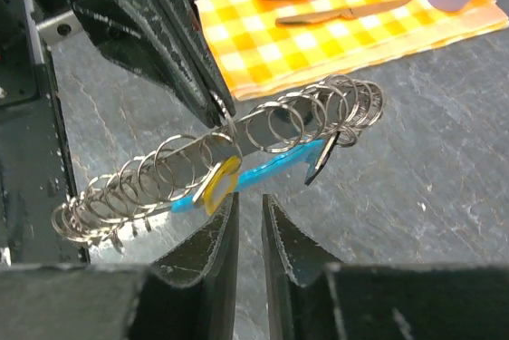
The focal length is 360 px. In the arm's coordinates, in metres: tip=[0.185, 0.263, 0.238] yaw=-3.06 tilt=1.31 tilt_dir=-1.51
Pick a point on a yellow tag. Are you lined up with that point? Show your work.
Yellow tag: pixel (222, 185)
Going straight down, the gripper lands at: (231, 273)
Gap right in the picture ≈ -0.013 m
Gap up in the picture ≈ 0.003 m
Picture right, in the arm's axes = (cos(yaw), sin(yaw)) = (cos(-3.06), sin(-3.06)) = (-0.997, -0.082)
Picture up, in the arm's axes = (-sin(yaw), cos(yaw)) = (0.082, -0.997)
Move = gap right × picture right + gap up × picture up = -0.013 × (-0.997, -0.082) + 0.003 × (0.082, -0.997) = (0.013, -0.002) m
Target = tip + move = (0.185, 0.263) + (0.013, -0.002) = (0.198, 0.261) m
Distance to move = √(0.013² + (-0.002)²) = 0.013 m
Lined up (within 0.02 m)? 0.013 < 0.02, so yes
